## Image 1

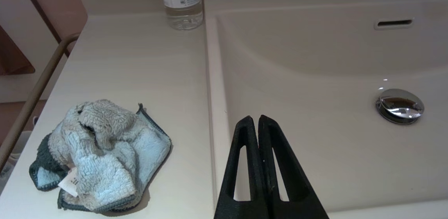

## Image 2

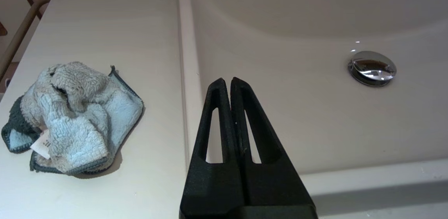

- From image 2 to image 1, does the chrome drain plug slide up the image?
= no
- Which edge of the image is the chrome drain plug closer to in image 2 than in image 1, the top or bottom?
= top
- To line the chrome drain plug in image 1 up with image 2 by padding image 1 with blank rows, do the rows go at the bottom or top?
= bottom
